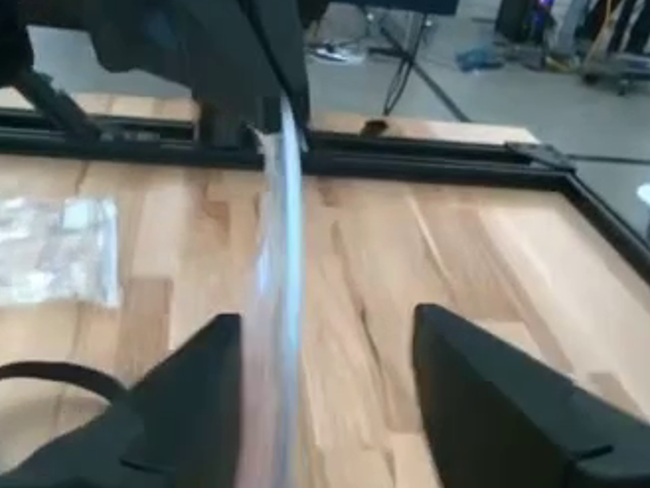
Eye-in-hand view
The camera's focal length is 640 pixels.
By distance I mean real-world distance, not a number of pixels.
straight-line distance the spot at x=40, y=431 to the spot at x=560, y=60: 4547 millimetres
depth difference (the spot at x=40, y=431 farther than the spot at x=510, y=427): 262 millimetres
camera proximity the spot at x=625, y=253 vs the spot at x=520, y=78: the spot at x=625, y=253
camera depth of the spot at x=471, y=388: 89 millimetres
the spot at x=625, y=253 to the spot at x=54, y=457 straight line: 630 millimetres
